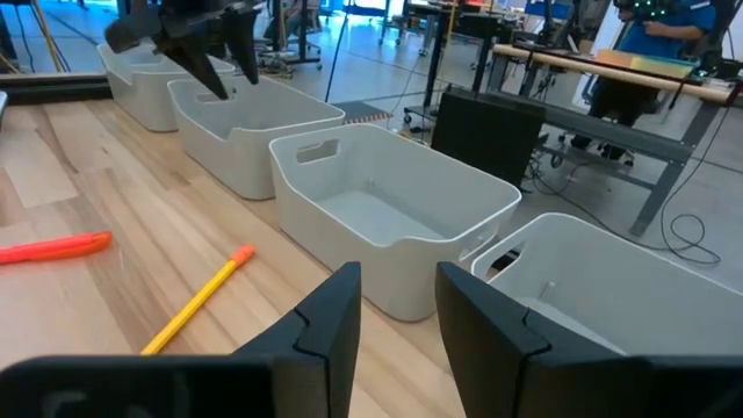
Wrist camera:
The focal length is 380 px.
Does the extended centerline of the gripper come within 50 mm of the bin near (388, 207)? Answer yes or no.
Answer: No.
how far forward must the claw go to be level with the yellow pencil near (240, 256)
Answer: 18 cm.
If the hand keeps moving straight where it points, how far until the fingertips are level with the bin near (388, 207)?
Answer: 30 cm.
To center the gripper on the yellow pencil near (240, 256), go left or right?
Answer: Left.
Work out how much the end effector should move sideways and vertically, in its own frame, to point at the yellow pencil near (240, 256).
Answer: Left: 12 cm, down: 9 cm.
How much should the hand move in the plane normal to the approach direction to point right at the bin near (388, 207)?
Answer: Right: 1 cm, down: 9 cm.
